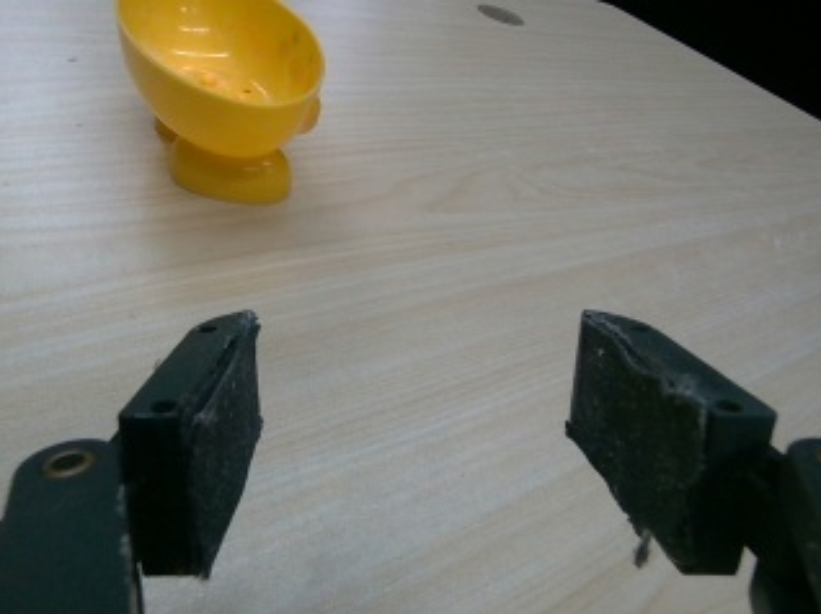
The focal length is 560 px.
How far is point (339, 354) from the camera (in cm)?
19.0
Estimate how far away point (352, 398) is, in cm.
17.8
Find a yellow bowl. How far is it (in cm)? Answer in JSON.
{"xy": [225, 63], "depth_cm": 25.9}
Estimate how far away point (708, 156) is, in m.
0.427
